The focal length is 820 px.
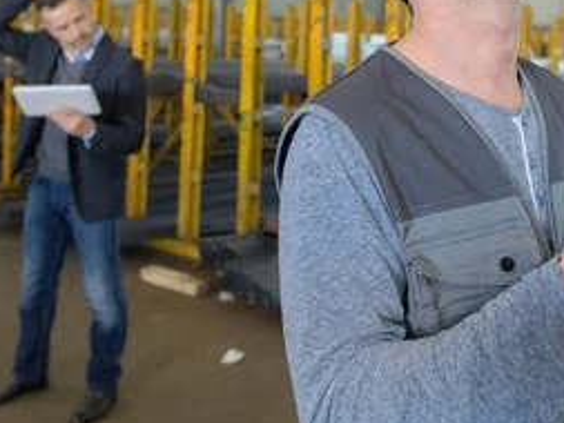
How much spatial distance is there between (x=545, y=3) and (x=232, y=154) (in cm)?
1408

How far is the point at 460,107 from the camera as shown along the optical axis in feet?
4.11

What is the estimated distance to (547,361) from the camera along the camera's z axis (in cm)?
91

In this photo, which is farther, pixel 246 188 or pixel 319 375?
pixel 246 188

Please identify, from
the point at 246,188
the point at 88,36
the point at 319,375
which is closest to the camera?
the point at 319,375

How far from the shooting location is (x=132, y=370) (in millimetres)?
4430

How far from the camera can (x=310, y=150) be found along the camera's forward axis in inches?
45.8

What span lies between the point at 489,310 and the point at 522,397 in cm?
10

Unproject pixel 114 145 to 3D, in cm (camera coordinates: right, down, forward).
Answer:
(-70, -29, 360)

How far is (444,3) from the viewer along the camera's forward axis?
4.29 feet

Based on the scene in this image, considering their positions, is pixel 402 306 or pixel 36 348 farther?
pixel 36 348

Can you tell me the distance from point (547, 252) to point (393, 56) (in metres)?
0.39

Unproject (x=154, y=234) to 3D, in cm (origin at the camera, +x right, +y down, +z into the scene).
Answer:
(-97, 17, 661)

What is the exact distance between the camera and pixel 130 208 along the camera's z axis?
22.7 feet

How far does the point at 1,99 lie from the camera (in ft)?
30.6

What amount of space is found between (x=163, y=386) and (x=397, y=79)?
325cm

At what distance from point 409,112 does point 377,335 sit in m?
0.34

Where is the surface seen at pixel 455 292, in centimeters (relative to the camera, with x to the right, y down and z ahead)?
(24, 11, 115)

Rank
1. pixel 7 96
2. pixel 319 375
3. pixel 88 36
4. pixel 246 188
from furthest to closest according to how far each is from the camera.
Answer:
pixel 7 96 → pixel 246 188 → pixel 88 36 → pixel 319 375

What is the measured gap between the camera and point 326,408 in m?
1.07

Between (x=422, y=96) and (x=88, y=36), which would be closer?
(x=422, y=96)

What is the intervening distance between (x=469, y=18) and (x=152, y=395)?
3.21 meters

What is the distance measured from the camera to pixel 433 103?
1216 millimetres
